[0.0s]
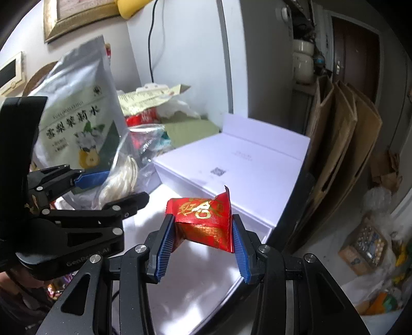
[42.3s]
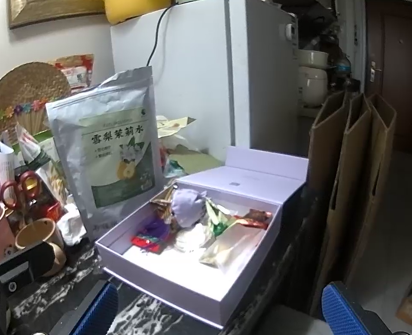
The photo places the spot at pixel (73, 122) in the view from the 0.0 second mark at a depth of 16.3 cm.
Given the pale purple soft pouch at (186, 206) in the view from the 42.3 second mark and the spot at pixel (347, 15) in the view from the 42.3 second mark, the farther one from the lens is the spot at pixel (347, 15) in the view from the 42.3 second mark.
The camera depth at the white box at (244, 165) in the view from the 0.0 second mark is 26.3 cm.
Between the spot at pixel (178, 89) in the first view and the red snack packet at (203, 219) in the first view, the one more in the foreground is the red snack packet at (203, 219) in the first view.
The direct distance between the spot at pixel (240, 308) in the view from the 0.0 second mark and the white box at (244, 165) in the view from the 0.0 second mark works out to 22.3 cm.
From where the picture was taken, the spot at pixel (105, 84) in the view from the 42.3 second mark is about 41.0 cm away.
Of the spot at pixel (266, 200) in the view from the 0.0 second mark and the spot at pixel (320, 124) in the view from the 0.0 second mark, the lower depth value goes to the spot at pixel (266, 200) in the view from the 0.0 second mark.
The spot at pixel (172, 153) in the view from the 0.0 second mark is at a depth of 28.8 cm.
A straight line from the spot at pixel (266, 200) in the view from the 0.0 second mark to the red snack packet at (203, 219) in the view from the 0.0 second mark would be 12.1 cm long.
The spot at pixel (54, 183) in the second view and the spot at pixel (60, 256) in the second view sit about 20.5 cm from each other.
